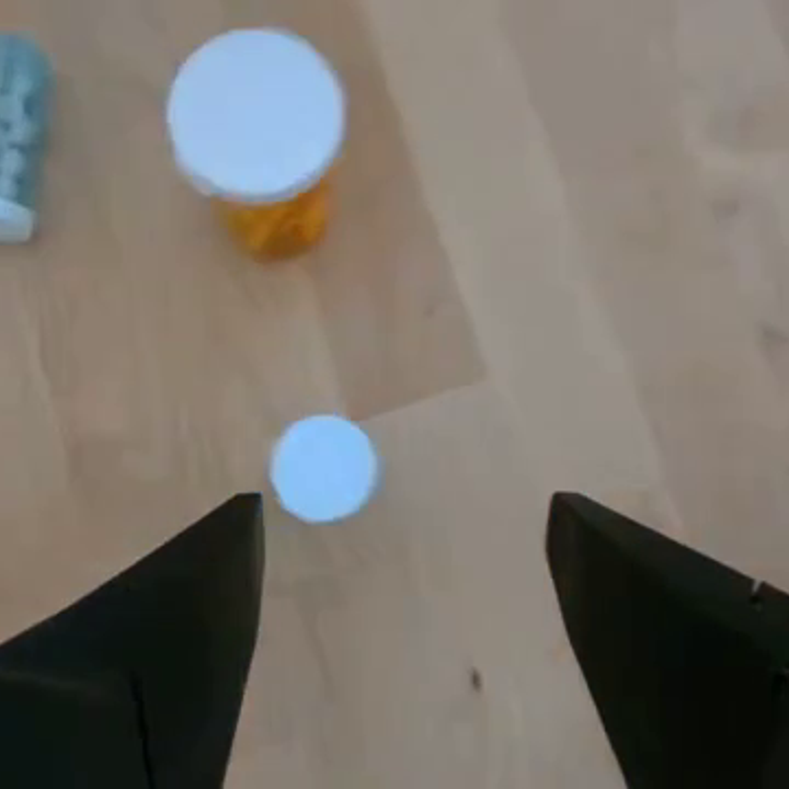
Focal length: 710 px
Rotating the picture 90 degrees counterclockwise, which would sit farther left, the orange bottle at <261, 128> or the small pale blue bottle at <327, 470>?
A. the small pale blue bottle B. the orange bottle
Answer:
B.
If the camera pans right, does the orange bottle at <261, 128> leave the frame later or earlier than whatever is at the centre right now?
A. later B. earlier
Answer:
B.
